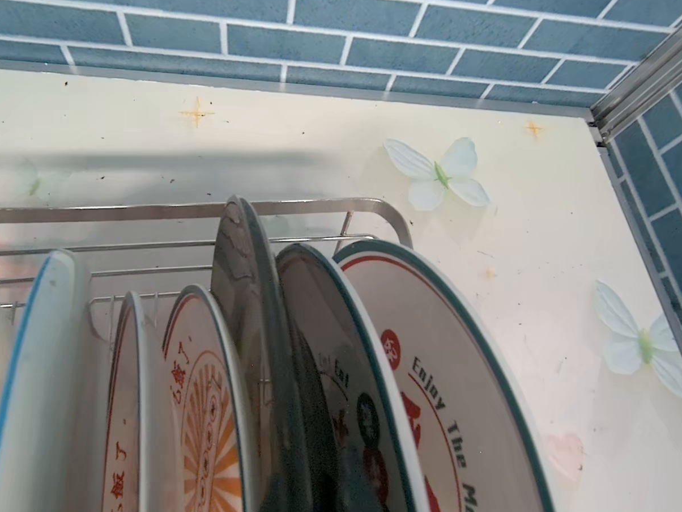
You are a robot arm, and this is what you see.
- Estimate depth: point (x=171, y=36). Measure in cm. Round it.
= 36
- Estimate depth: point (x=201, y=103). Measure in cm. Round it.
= 37
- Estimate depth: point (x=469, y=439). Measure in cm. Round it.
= 14
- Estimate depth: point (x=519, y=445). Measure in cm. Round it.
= 11
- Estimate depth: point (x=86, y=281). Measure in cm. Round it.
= 13
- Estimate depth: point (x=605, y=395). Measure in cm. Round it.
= 36
